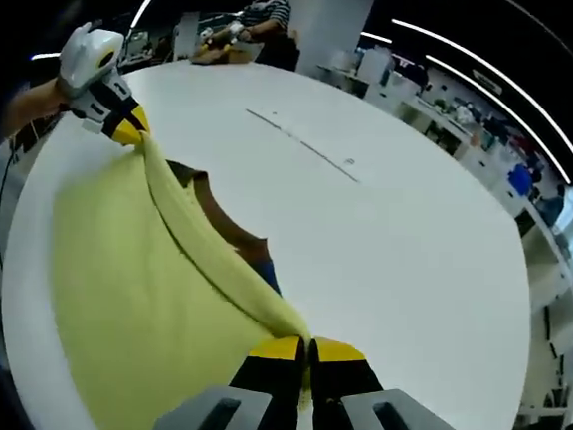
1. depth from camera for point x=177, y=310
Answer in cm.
Approx. 11.3 centimeters
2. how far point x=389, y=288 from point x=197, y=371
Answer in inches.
Approx. 6.3 inches
